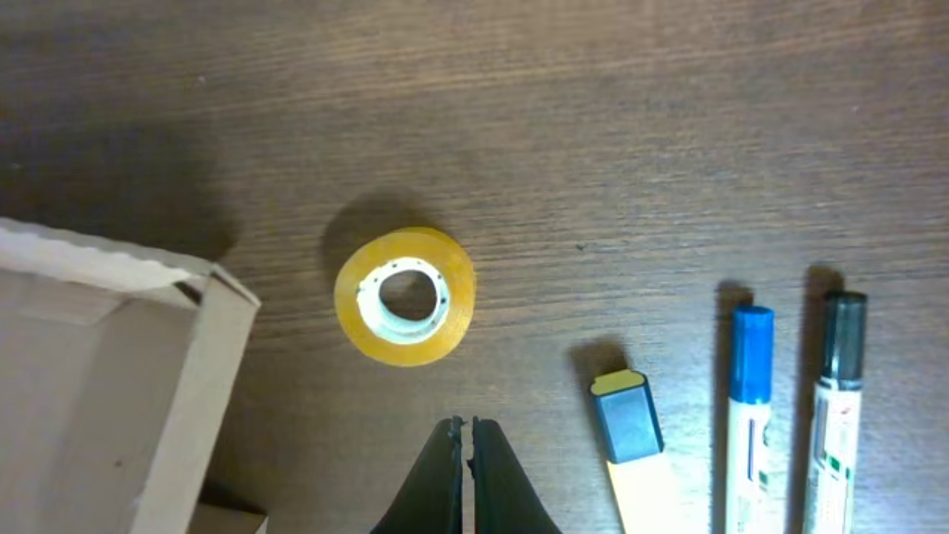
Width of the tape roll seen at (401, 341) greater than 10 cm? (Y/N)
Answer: N
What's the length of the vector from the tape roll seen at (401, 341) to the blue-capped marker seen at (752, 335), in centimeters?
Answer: 13.9 cm
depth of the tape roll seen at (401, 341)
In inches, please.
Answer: 7.6 in
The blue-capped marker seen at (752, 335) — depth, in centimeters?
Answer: 18.9 cm
